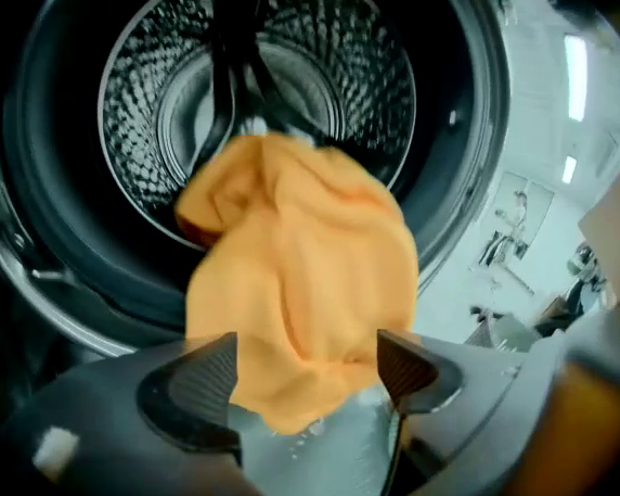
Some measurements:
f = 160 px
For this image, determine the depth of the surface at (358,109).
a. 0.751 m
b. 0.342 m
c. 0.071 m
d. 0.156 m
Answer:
b
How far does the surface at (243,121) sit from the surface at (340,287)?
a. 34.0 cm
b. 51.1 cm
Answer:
b
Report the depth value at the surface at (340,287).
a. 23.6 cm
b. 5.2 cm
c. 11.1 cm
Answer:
c
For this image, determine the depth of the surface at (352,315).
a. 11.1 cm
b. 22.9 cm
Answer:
a
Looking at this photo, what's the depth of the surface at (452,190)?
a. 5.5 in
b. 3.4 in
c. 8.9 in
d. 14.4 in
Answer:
a
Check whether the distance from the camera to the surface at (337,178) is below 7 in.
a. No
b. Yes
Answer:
b
